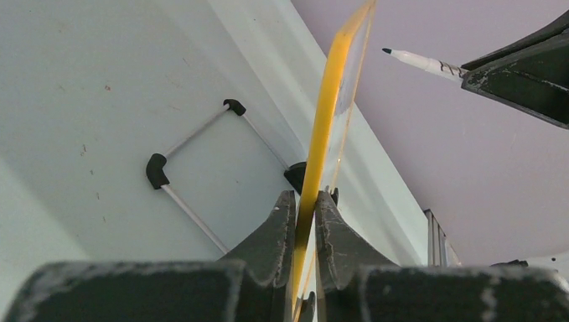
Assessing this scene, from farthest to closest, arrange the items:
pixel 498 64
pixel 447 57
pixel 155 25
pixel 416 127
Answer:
pixel 416 127
pixel 447 57
pixel 155 25
pixel 498 64

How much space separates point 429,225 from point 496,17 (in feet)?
1.487

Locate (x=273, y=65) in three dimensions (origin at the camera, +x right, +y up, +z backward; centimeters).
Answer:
(-1.5, 13.8, -52.4)

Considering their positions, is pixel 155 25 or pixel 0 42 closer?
pixel 0 42

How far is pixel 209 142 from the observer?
1.072 feet

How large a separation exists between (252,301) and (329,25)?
2.692ft

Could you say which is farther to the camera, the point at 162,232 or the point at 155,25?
the point at 155,25

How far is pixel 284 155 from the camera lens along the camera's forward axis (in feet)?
1.376

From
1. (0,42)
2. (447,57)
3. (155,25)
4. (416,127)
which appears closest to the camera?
(0,42)

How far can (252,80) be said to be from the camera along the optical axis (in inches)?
17.77

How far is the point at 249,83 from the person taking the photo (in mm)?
439

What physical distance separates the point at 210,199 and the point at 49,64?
0.141 meters

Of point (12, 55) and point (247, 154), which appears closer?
point (12, 55)

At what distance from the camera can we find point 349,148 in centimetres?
62.0

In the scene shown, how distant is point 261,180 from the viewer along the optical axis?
363 millimetres

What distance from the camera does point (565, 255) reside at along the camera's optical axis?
0.486 meters

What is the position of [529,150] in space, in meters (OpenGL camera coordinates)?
(0.521, 0.022, -0.726)

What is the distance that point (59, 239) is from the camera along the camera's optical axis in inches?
7.71

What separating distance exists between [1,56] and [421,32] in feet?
2.335

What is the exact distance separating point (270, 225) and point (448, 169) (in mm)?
795

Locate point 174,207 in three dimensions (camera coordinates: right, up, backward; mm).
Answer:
(-77, -33, -263)

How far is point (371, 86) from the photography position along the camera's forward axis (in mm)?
801

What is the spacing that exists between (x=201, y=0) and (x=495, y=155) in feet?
2.198
